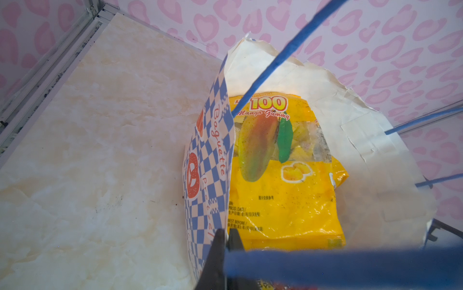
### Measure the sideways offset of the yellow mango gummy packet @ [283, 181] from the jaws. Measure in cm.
Looks like 6.0 centimeters to the right.

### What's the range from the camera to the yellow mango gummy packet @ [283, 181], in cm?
I'd say 16.6 centimeters.

